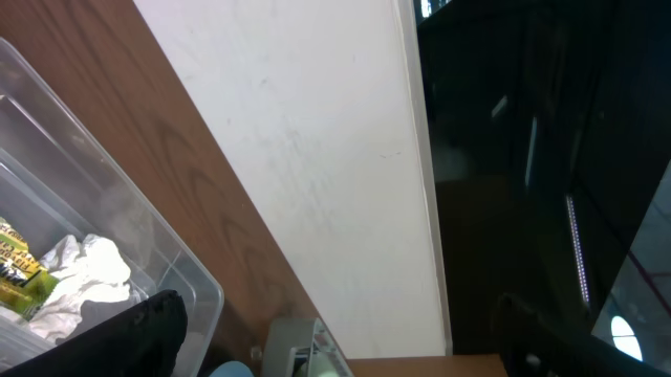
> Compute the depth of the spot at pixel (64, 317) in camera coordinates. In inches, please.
Maybe 11.7 inches.
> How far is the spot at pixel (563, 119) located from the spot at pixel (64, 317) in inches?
Somewhere around 29.0 inches.
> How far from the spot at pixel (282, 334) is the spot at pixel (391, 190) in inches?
It's about 14.7 inches.
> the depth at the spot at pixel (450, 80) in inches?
I'd estimate 21.6 inches.
